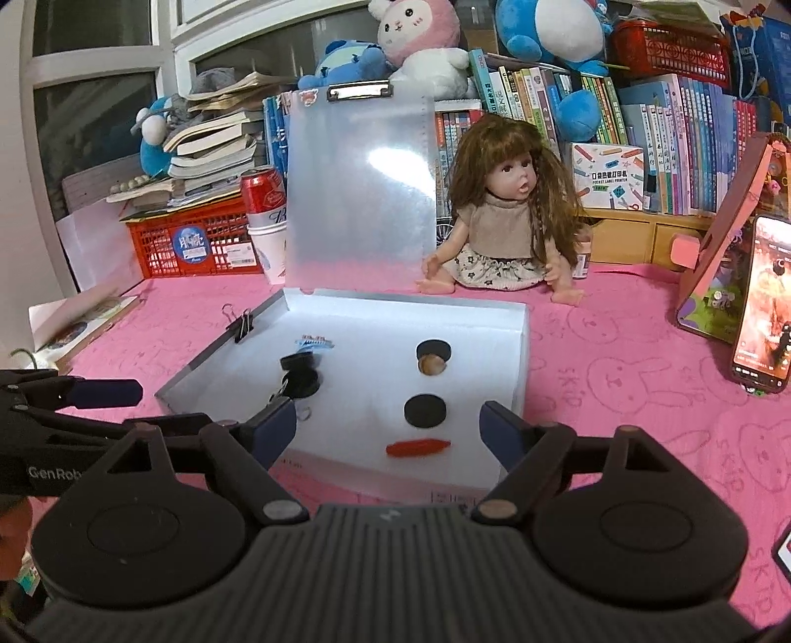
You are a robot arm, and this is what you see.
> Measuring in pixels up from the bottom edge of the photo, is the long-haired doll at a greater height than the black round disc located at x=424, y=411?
Yes
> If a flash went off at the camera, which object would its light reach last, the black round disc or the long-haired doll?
The long-haired doll
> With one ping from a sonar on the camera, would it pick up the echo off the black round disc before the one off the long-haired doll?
Yes
